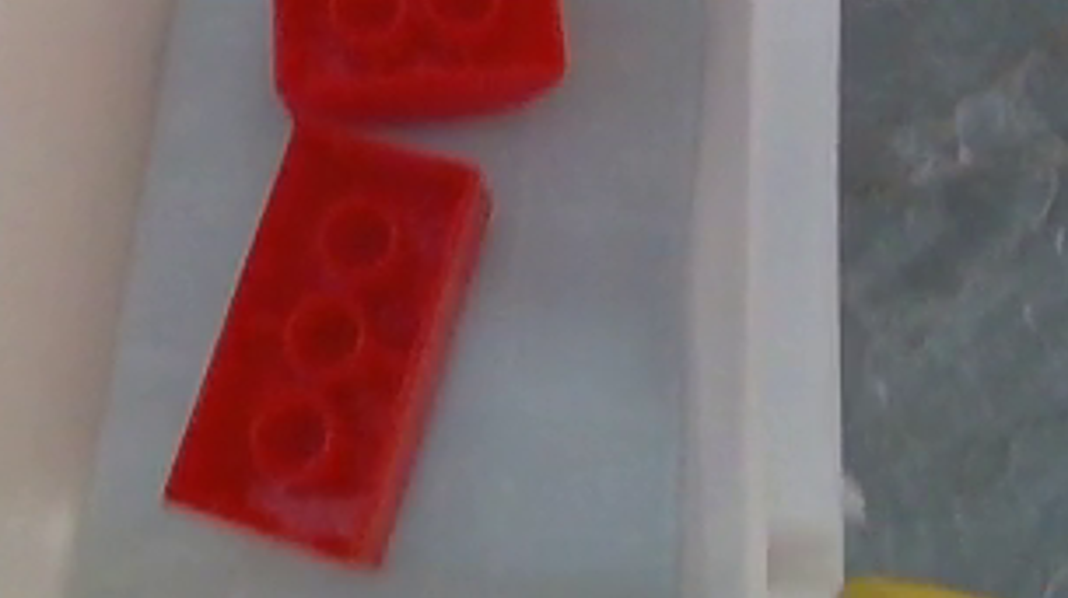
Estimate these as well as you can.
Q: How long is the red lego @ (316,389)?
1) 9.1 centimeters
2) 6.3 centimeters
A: 2
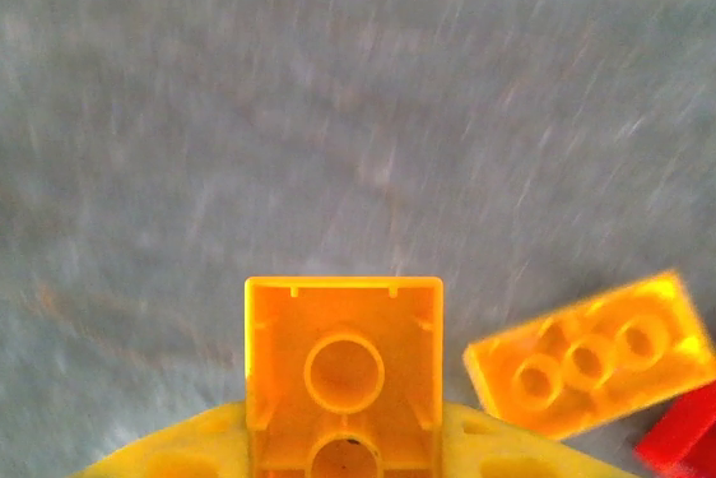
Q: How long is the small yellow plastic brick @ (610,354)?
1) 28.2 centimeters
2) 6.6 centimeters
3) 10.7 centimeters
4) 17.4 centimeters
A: 2
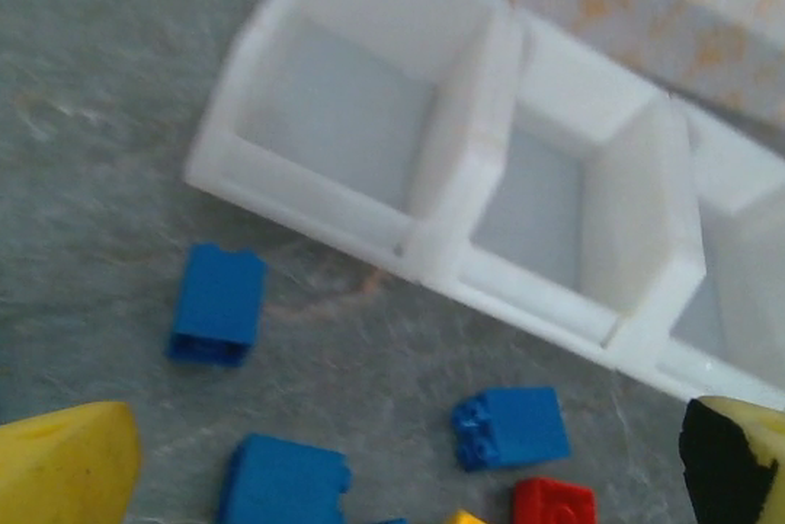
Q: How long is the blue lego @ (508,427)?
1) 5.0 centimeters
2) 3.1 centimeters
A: 1
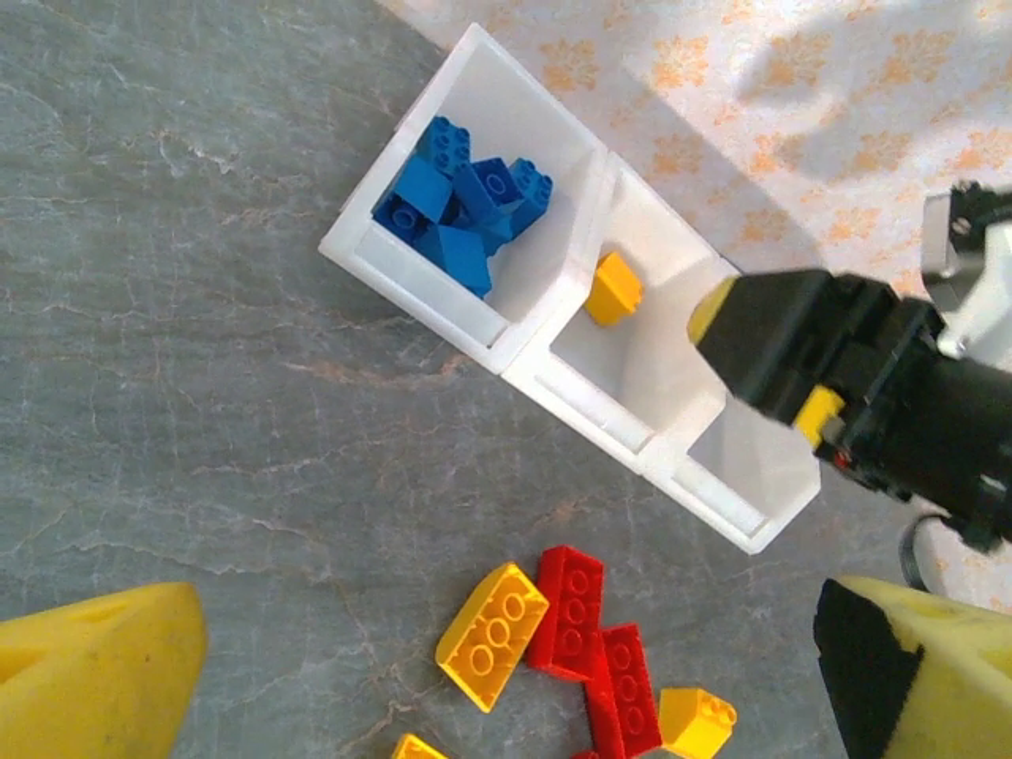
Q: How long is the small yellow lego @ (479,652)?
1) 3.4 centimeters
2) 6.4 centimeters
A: 2
